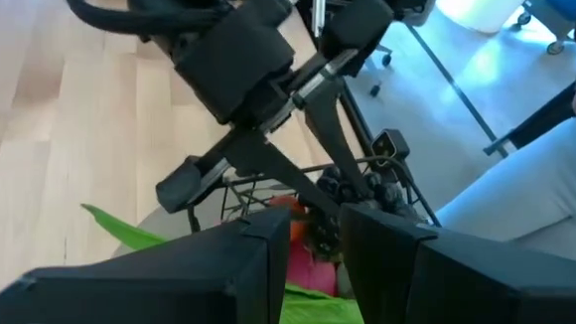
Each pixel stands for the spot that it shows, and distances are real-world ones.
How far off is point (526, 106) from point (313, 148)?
3094 mm

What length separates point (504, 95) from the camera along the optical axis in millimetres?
2776

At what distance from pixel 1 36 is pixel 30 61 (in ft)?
0.20

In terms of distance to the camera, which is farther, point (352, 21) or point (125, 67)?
point (125, 67)

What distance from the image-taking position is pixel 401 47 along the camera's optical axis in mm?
2750

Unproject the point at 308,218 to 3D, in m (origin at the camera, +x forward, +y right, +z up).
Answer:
(0.248, 0.016, -0.043)

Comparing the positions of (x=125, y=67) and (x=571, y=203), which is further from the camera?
(x=571, y=203)

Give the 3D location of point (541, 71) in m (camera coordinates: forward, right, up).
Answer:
(3.317, 2.640, 0.945)

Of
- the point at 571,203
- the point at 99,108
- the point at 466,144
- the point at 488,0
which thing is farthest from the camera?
the point at 488,0

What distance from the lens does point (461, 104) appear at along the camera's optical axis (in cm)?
248.6

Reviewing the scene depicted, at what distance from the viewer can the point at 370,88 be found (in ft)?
7.39

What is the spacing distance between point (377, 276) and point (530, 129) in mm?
2348

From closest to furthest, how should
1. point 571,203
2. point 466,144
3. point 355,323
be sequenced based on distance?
1. point 355,323
2. point 571,203
3. point 466,144

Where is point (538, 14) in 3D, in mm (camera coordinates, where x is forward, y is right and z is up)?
(3199, 2513, 1478)

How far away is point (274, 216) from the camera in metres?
0.09

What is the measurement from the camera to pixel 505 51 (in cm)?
335.2

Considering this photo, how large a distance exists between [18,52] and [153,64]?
0.17 m

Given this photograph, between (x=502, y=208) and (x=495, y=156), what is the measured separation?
1757 mm

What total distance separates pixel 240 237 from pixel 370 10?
0.601 feet

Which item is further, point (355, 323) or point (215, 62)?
point (355, 323)

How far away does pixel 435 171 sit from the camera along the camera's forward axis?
6.389ft

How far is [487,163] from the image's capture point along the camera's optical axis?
2.15 meters

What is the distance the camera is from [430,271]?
0.06m
